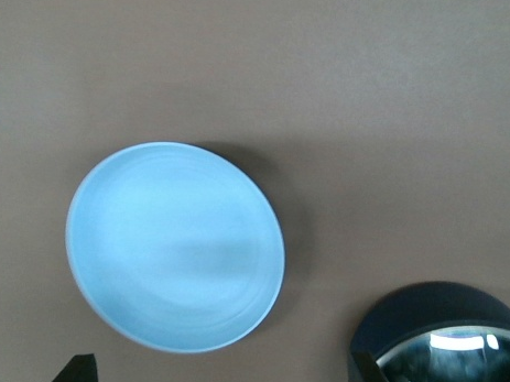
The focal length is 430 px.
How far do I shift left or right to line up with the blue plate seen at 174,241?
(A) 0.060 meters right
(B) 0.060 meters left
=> (B)
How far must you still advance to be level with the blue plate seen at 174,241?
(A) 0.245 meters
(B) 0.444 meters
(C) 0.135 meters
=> (A)
